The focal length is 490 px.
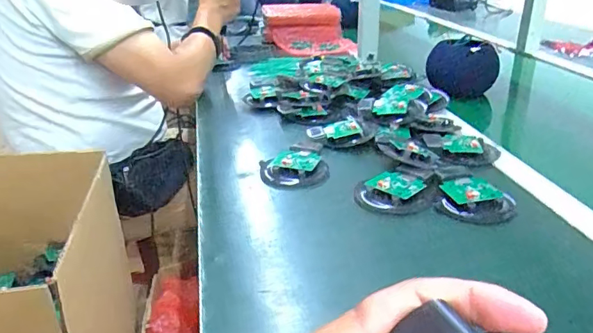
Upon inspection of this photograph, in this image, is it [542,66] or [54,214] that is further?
[542,66]

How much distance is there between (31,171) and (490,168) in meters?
0.731

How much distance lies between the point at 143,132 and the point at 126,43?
24.9cm

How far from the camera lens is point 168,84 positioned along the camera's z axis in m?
0.926

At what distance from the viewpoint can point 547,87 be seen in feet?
3.980

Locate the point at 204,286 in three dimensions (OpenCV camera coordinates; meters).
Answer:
(-0.087, 0.113, 0.466)

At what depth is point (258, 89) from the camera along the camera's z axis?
94.7cm

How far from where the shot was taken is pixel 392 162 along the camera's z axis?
2.135 feet

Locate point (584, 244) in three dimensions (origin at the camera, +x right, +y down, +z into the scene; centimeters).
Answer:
(28.7, 7.8, 49.2)

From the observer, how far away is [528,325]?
0.598 ft

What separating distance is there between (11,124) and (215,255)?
2.052 ft

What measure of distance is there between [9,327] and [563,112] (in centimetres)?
123.2

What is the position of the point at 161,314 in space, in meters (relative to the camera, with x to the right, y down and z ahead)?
(-0.255, 0.279, 0.932)

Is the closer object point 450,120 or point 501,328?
point 501,328

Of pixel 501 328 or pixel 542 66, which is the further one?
pixel 542 66

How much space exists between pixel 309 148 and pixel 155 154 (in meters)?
0.438

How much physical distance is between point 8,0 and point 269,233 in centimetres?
64.1

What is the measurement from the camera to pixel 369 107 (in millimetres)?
808

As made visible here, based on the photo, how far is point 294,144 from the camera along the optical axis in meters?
0.718

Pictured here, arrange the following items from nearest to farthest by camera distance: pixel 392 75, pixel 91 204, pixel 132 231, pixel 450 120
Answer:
1. pixel 450 120
2. pixel 91 204
3. pixel 392 75
4. pixel 132 231

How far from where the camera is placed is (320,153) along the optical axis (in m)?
0.701

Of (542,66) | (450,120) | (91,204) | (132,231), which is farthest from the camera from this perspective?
(542,66)

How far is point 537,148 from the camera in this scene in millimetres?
1304
